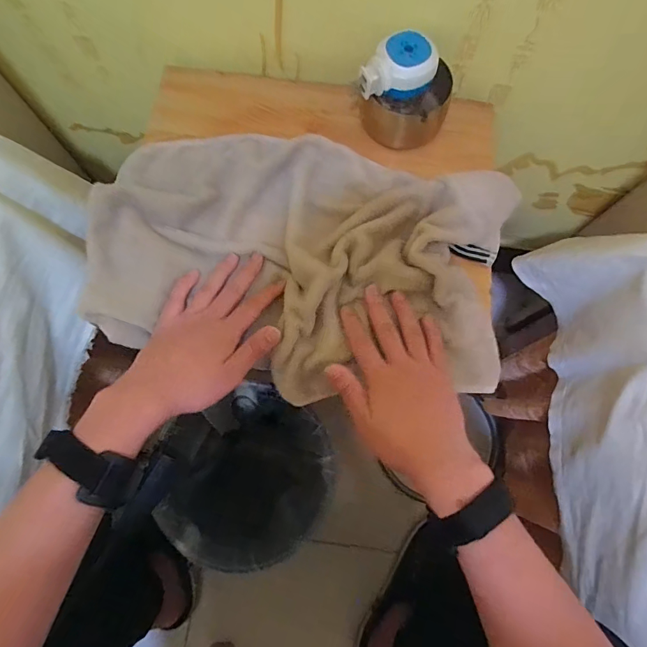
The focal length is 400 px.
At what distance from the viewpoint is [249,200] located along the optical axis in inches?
16.92

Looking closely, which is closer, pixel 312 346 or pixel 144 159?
pixel 312 346

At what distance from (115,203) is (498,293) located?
78.3 cm

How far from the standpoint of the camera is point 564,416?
0.542 m

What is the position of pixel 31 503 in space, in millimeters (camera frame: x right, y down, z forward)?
(-194, 120, 269)

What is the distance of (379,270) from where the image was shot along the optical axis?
1.338 feet

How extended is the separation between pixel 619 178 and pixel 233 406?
0.663m

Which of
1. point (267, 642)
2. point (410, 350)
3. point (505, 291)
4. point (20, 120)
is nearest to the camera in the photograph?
point (410, 350)

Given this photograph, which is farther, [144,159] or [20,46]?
[20,46]

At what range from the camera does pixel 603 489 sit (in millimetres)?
467

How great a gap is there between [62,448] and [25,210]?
37.0 centimetres

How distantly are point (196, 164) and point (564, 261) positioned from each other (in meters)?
0.497

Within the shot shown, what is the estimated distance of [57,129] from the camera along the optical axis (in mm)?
660

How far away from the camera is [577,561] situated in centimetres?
49.5

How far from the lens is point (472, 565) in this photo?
293 millimetres

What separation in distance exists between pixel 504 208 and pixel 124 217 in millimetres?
398

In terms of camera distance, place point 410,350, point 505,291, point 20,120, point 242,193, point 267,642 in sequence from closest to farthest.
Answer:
point 410,350, point 242,193, point 20,120, point 267,642, point 505,291

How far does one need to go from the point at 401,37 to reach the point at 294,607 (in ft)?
2.934

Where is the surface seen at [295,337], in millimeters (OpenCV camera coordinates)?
(-27, 13, 381)

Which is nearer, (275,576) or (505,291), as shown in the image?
(275,576)

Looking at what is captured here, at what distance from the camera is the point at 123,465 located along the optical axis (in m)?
0.296

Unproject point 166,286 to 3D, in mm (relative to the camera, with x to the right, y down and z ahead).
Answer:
(-155, -36, 400)

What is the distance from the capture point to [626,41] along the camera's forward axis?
20.15 inches
